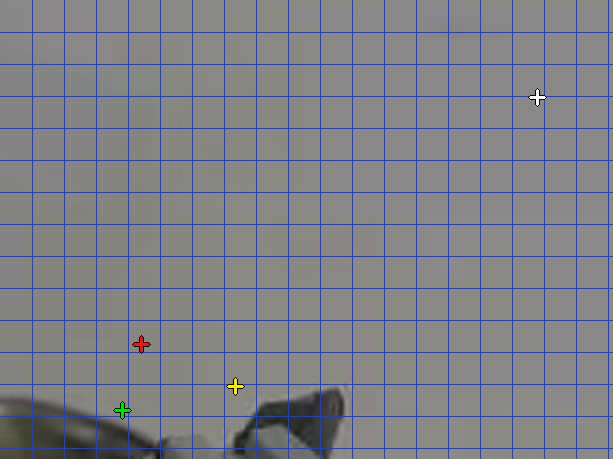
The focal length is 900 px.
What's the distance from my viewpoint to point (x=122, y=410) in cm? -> 68.0
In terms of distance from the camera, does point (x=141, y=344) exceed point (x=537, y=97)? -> yes
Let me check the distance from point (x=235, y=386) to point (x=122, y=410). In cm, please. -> 9.3
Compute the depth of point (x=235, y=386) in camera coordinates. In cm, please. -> 64.0
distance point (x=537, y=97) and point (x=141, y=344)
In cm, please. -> 33.1
